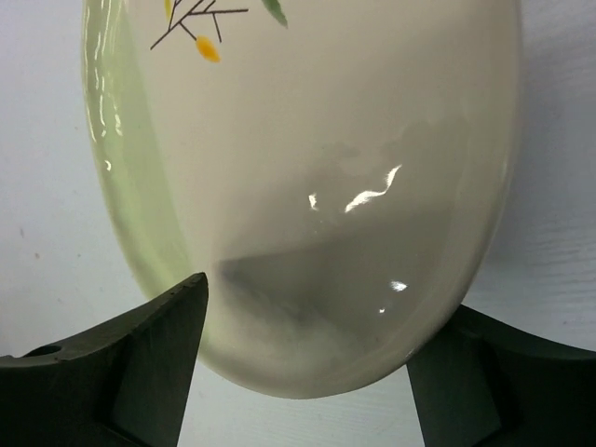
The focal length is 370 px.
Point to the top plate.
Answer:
(317, 186)

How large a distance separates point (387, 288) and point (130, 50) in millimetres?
160

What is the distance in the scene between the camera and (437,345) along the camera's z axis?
100 mm

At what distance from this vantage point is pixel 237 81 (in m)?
0.152

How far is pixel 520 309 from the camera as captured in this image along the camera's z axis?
0.152 metres

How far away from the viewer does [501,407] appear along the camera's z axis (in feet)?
0.225

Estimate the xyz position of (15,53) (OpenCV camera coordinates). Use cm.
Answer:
(-21.5, -12.9, 27.2)

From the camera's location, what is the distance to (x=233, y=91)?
15.4 cm

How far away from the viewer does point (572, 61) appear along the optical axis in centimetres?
12.3

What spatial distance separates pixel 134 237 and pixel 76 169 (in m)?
0.123

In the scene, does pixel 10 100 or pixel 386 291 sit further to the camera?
pixel 10 100

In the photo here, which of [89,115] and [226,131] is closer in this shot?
[226,131]

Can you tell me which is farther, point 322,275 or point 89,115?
point 89,115

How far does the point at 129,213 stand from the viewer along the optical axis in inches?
7.69

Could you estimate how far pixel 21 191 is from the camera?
0.322 meters

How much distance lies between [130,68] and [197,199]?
2.88 inches

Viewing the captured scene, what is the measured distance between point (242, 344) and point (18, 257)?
330 mm

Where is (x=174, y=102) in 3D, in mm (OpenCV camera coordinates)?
(-59, -57, 169)
